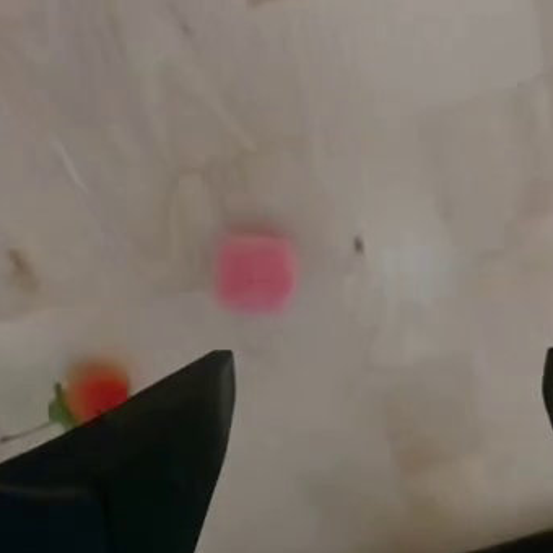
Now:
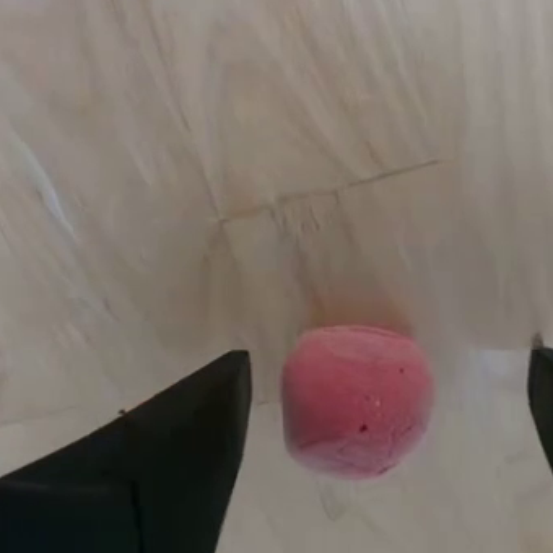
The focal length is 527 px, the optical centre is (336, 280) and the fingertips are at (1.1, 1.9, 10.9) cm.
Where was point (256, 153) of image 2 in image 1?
[193, 137]
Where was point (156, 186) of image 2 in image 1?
[135, 158]
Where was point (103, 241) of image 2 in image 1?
[104, 192]
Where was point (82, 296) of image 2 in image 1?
[90, 226]
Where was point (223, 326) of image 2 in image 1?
[178, 239]
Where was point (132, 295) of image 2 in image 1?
[122, 224]
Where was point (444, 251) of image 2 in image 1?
[301, 191]
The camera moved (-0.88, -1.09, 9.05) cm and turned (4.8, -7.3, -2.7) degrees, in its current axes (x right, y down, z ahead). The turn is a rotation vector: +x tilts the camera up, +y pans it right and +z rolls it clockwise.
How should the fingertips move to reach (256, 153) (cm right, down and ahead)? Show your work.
In image 1: (193, 137)
Lens distortion: small
Corrected for the turn = (193, 137) rotated by (-4.8, 7.3, 2.7) degrees = (271, 182)
Parallax in y = 182 - 153 = 29 px
Pixels from centre = 182 - 280 = -98 px
Depth = (focal length · move down - pixels from centre · move ahead) / parallax = (527 · (-1.09) - (-98) · 9.05) / 29 = (-574.43 - (-886.9)) / 29 = 312.47 / 29 = 10.8 cm
Right of the camera = (x - centre x) · depth / focal length = (256 - 336) · 10.8 / 527 = -1.6 cm
Down from the camera = (y - centre y) · depth / focal length = (153 - 280) · 10.8 / 527 = -2.6 cm
Offset = (right, down, depth) - fingertips = (-1.6, -2.6, 10.8) - (1.1, 1.9, 10.9) = (-2.7, -4.5, -0.1) cm
Would closing now pinch that exact spot? no
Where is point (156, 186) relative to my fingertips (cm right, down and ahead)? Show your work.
In image 1: (135, 158)
Lens distortion: small
Corrected for the turn = (135, 158) rotated by (-4.8, 7.3, 2.7) degrees = (216, 200)
Parallax in x = 216 - 156 = 60 px
Pixels from centre = 216 - 336 = -120 px
Depth = (focal length · move right - pixels from centre · move ahead) / parallax = (527 · (-0.88) - (-120) · 9.05) / 60 = (-463.76 - (-1086)) / 60 = 622.24 / 60 = 10.4 cm
Right of the camera = (x - centre x) · depth / focal length = (156 - 336) · 10.4 / 527 = -3.6 cm
Down from the camera = (y - centre y) · depth / focal length = (186 - 280) · 10.4 / 527 = -1.9 cm
Offset = (right, down, depth) - fingertips = (-3.6, -1.9, 10.4) - (1.1, 1.9, 10.9) = (-4.7, -3.8, -0.5) cm
Would closing now pinch that exact spot? no
